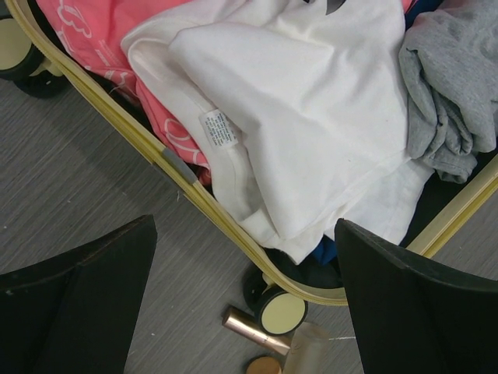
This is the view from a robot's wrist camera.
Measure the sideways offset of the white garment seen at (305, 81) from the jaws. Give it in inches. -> 1.8in right
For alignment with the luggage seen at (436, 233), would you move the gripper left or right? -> right
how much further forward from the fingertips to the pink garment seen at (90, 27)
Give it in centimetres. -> roughly 17.2cm
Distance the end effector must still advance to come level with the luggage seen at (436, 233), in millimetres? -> roughly 48mm
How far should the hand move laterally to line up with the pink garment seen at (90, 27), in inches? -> 5.0in left
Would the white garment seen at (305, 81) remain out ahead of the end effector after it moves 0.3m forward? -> no
